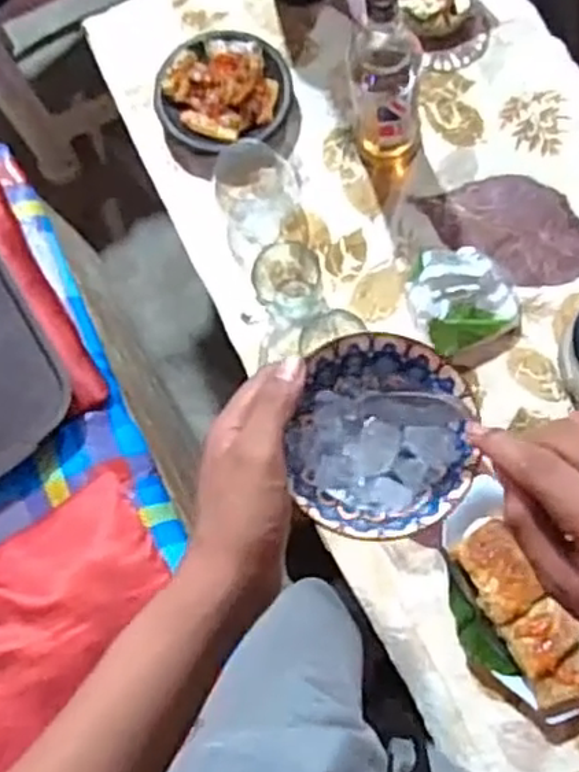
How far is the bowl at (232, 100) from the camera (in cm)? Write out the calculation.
Endpoints: (154, 95), (294, 95)
Actual span ≈ 16.2 cm
Span in the image = 294 - 154 = 140 px
Focal length ≈ 800 px
Distance = focal length × actual span / span in the image = 800 × 16.2 / 140 = 92.6 cm
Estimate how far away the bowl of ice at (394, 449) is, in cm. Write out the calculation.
Endpoints: (382, 333), (382, 542)
Actual span ≈ 11.6 cm
Span in the image = 542 - 333 = 209 px
Distance = focal length × actual span / span in the image = 800 × 11.6 / 209 = 44.4 cm
